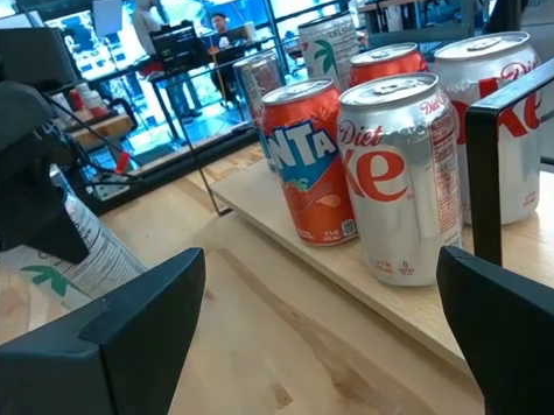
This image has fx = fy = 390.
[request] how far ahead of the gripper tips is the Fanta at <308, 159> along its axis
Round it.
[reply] 17 cm.
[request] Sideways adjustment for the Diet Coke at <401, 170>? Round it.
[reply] Right: 5 cm.
